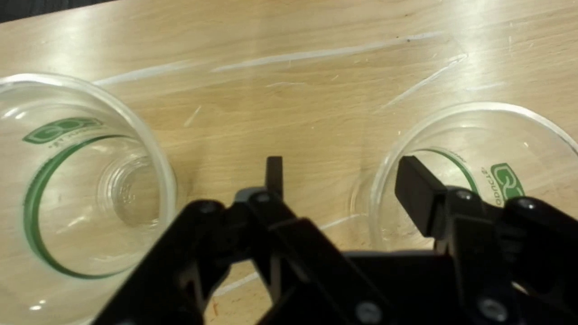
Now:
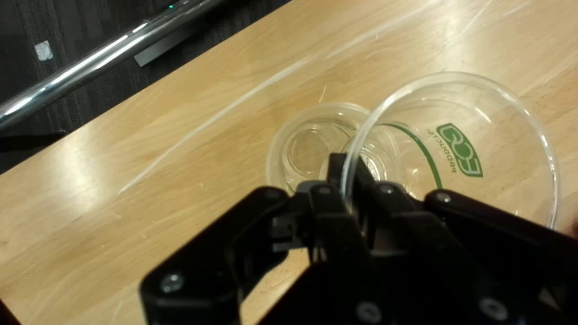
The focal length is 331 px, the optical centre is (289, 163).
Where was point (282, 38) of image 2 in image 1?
[161, 28]
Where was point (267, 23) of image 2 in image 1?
[149, 5]
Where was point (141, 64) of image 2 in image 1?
hidden
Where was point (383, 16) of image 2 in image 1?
[306, 42]
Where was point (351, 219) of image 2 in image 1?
on the gripper
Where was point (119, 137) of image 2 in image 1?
out of view
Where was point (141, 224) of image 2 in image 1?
out of view
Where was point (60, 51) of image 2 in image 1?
hidden
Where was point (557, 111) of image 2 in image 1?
hidden
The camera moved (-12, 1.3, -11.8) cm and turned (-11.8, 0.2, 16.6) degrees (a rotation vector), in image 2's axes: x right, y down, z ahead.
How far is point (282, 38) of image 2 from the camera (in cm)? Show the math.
Same point in image 1: (161, 28)
Lens distortion: small
With the camera's turn undone = (161, 28) rotated by (11.8, -0.2, -16.6) degrees = (99, -10)
Parallax in x = 99 - 282 = -183 px
Pixels from centre = 99 - 289 = -190 px
Depth = (focal length · move right - pixels from centre · move ahead) / parallax = (331 · (-12) - (-190) · (-11.8)) / (-183) = (-3972 - 2242) / (-183) = -6214 / (-183) = 34.0 cm
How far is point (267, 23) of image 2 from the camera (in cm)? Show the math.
Same point in image 1: (149, 5)
Lens distortion: small
With the camera's turn undone = (149, 5) rotated by (11.8, -0.2, -16.6) degrees = (77, -33)
Parallax in x = 77 - 267 = -190 px
Pixels from centre = 77 - 289 = -212 px
Depth = (focal length · move right - pixels from centre · move ahead) / parallax = (331 · (-12) - (-212) · (-11.8)) / (-190) = (-3972 - 2501.6) / (-190) = -6473.6 / (-190) = 34.1 cm
